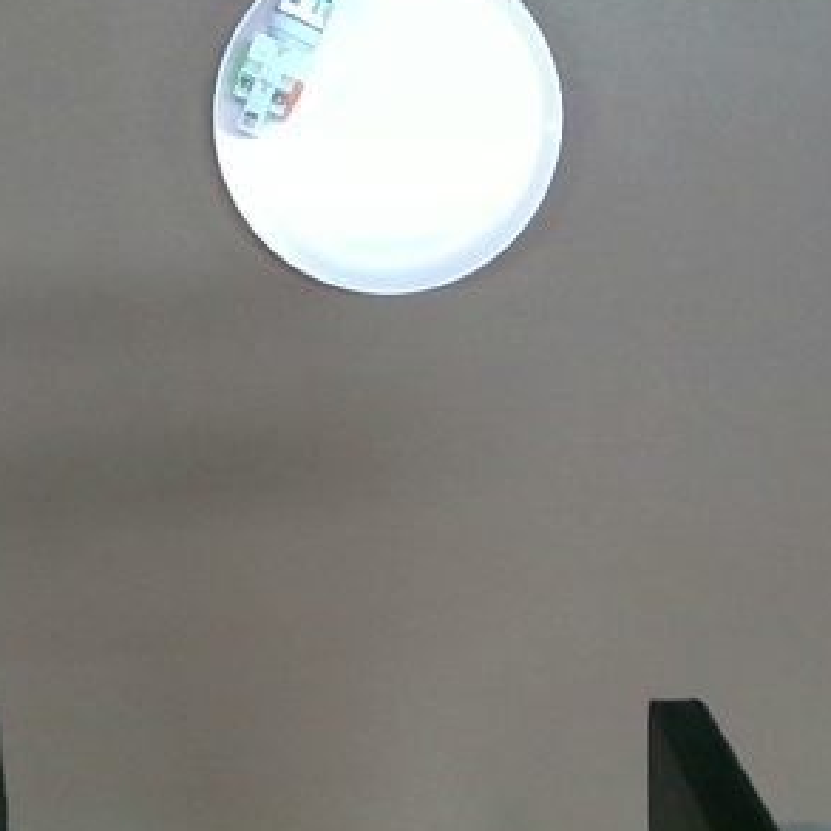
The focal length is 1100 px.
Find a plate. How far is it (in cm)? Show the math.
Position in the image: (406, 165)
Opposite edges: (214, 117), (560, 117)
Apparent size = 560 - 214 = 346 px
Physical size: about 18.4 cm
Distance from the camera = focal length * physical size / apparent size = 1100 * 18.4 / 346 = 58.5 cm
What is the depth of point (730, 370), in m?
0.623
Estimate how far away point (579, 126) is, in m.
0.598
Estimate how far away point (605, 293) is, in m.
0.614
